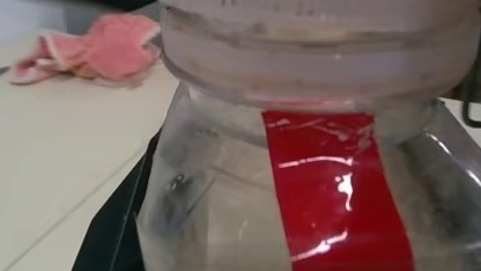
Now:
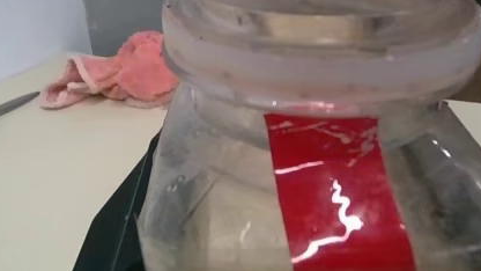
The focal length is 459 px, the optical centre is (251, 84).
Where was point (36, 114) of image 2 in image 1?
[4, 88]
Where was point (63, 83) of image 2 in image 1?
[32, 59]
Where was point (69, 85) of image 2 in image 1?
[39, 61]
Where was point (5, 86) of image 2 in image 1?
out of view
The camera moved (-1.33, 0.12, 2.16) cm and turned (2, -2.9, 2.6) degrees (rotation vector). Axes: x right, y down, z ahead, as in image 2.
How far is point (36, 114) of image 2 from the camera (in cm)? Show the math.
Same point in image 1: (4, 88)
Lens distortion: small
Corrected for the turn = (4, 88) rotated by (-2, 2.9, -2.6) degrees = (34, 114)
Parallax in x = 34 - 36 = -2 px, too small to triangulate
Estimated depth ≈ 59.6 cm
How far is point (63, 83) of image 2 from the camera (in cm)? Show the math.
Same point in image 1: (32, 59)
Lens distortion: small
Corrected for the turn = (32, 59) rotated by (-2, 2.9, -2.6) degrees = (60, 85)
Parallax in x = 60 - 63 = -3 px, too small to triangulate
Estimated depth ≈ 63.0 cm
